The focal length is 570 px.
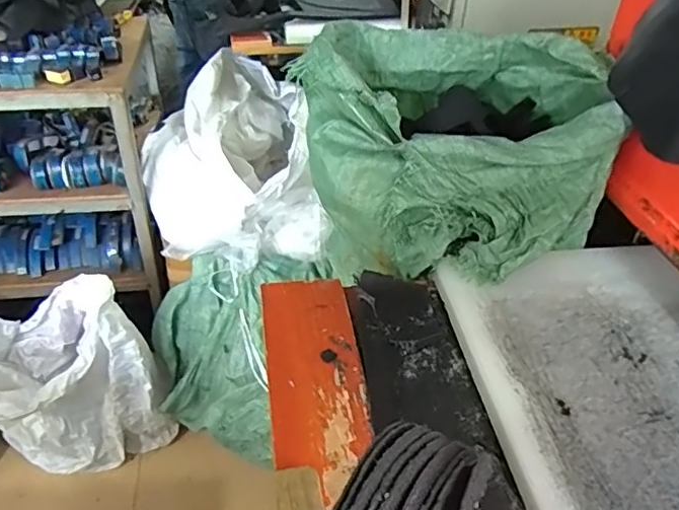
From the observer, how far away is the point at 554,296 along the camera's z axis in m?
0.754

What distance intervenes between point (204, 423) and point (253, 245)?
515mm

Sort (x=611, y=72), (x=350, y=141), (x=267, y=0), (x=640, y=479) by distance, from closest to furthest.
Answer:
(x=640, y=479)
(x=611, y=72)
(x=350, y=141)
(x=267, y=0)

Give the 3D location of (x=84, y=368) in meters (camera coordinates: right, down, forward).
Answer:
(-0.650, 0.290, 1.405)

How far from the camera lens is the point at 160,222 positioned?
158.9 cm

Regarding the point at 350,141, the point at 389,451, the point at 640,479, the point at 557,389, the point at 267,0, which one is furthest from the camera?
the point at 267,0

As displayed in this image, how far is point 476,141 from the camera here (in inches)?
31.82

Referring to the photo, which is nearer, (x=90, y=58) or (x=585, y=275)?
(x=585, y=275)

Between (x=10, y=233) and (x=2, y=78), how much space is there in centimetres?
52.8

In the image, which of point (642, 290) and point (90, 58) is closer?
point (642, 290)

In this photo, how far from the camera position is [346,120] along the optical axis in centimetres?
86.5

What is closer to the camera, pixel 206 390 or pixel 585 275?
pixel 585 275

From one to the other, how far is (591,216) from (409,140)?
0.915 ft

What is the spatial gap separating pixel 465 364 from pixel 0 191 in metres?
1.276

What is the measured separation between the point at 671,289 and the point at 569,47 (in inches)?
13.73

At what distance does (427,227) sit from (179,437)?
1234mm

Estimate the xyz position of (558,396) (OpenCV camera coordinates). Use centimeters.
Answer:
(23.7, 15.5, 62.8)

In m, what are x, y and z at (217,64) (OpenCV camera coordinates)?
(-0.367, -0.564, 1.699)

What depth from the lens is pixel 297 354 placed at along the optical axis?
2.240 feet

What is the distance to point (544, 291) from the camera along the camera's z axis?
76.2 centimetres

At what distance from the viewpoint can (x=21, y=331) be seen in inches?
59.03

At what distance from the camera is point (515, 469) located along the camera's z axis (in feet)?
1.861

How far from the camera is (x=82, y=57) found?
134.9 cm
